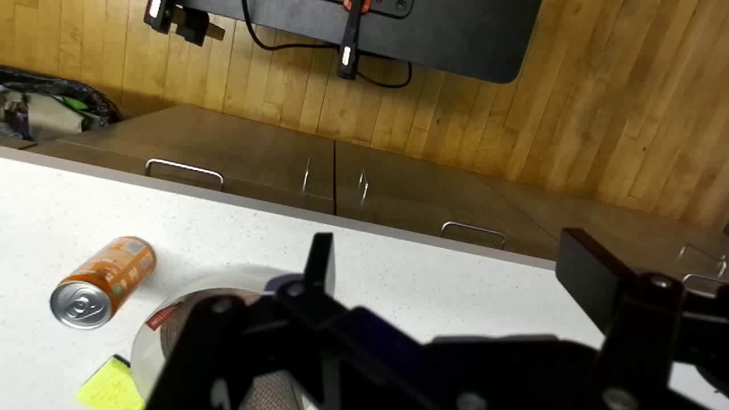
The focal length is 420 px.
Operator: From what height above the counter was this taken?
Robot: The camera is 46.9 centimeters above the counter.
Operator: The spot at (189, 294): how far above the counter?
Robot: The spot at (189, 294) is 5.6 centimeters above the counter.
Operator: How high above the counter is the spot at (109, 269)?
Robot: Measured up from the counter, the spot at (109, 269) is at 7.5 centimeters.
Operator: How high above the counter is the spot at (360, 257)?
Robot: The spot at (360, 257) is 0.0 centimeters above the counter.
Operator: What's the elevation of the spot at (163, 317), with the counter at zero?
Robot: Relative to the counter, the height of the spot at (163, 317) is 8.4 centimeters.
